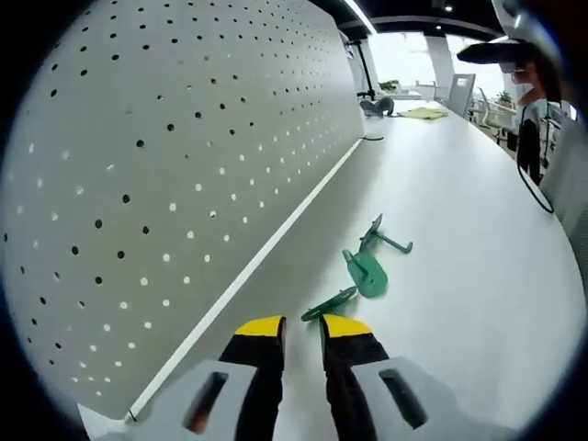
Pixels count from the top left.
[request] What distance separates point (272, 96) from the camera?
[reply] 18 cm
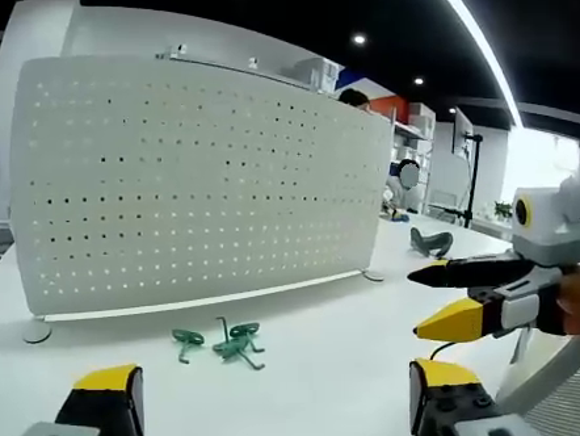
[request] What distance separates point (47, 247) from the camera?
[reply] 26 cm
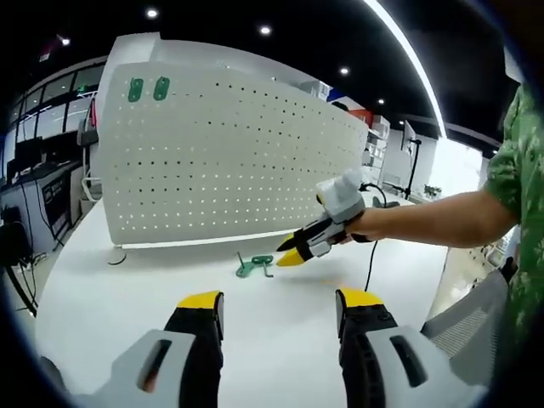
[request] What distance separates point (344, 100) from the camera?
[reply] 344 cm
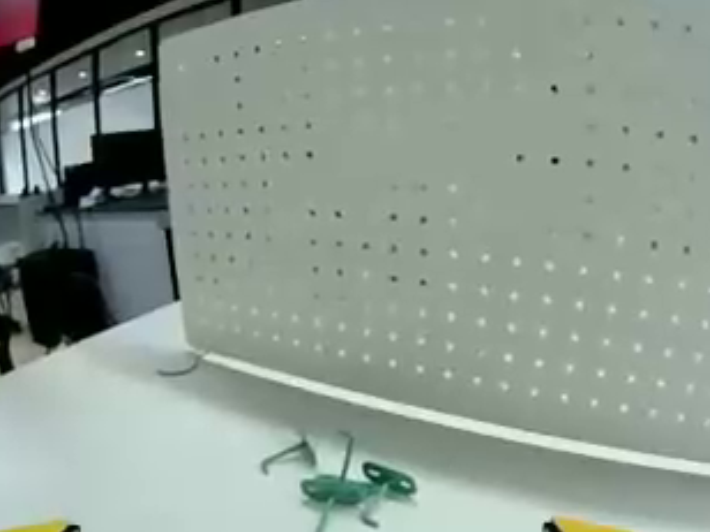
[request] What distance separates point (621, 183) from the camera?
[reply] 30 cm
